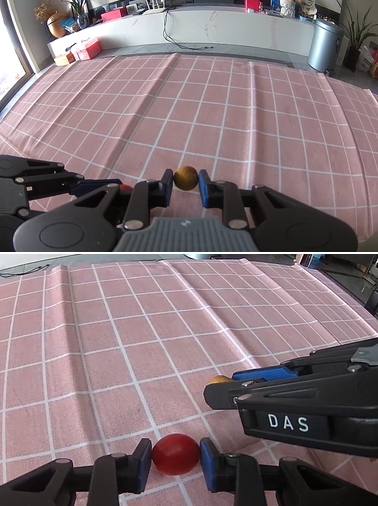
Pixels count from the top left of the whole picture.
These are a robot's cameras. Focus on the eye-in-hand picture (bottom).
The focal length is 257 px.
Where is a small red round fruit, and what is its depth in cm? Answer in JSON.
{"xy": [175, 454], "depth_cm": 14.1}
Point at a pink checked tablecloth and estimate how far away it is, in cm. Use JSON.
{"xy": [74, 346], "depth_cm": 23.4}
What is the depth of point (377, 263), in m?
2.710
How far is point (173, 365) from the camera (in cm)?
24.0
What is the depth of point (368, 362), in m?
0.099
